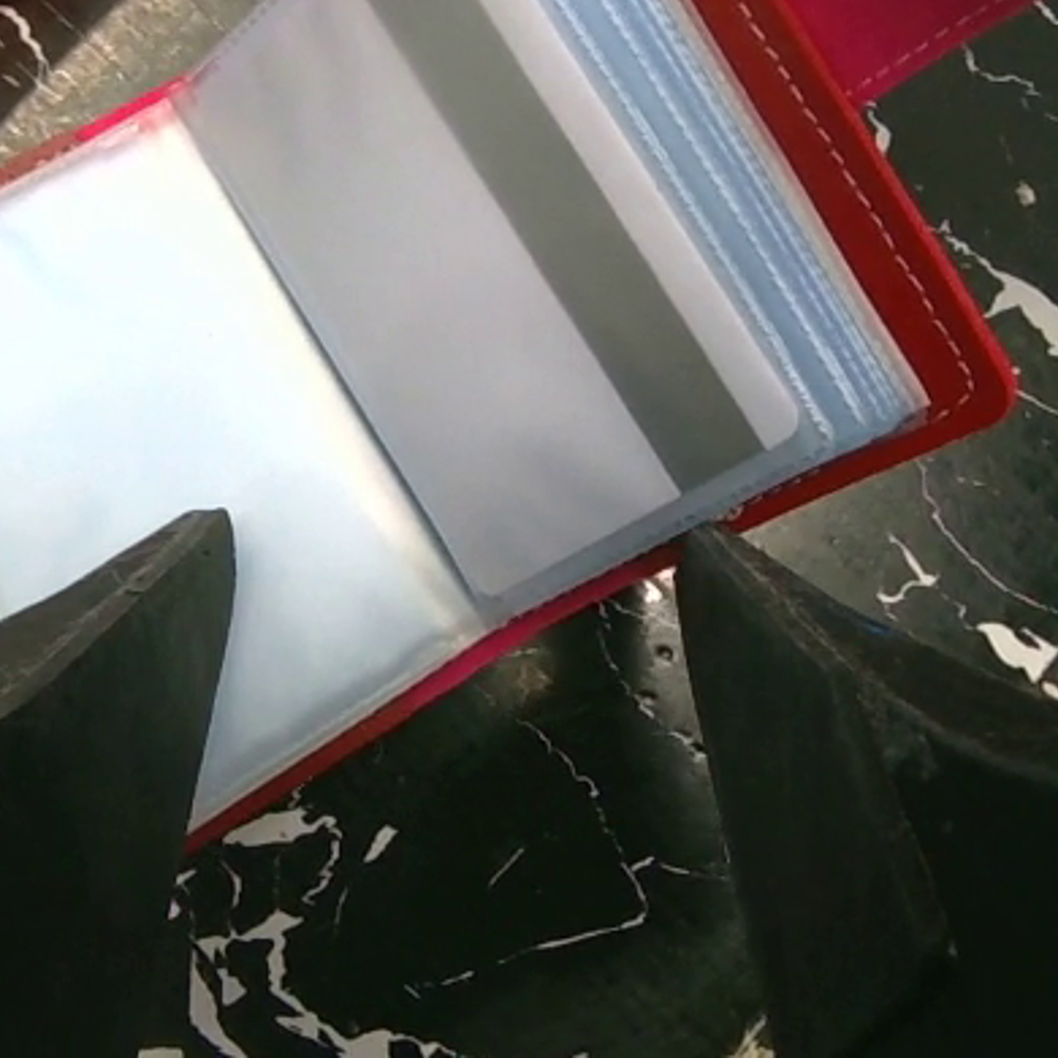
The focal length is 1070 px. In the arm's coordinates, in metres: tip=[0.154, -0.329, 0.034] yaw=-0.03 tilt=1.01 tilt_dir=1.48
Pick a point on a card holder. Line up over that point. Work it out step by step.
Card holder: at (514, 269)
Spot straight below the gripper: (449, 545)
Offset right in the image ≈ 0.007 m
Offset up in the image ≈ 0.036 m
Image right, in the arm's axes = (cos(yaw), sin(yaw)) = (cos(-0.03), sin(-0.03)) = (1.000, -0.030)
Image up, in the arm's axes = (-sin(yaw), cos(yaw)) = (0.030, 1.000)
Move = offset right × image right + offset up × image up = 0.007 × (1.000, -0.030) + 0.036 × (0.030, 1.000) = (0.008, 0.036) m
Goal = tip + move = (0.154, -0.329) + (0.008, 0.036) = (0.162, -0.293) m
Length of the move = √(0.008² + 0.036²) = 0.037 m
Lined up before the move (within 0.02 m)? 0.037 ≥ 0.02, so no
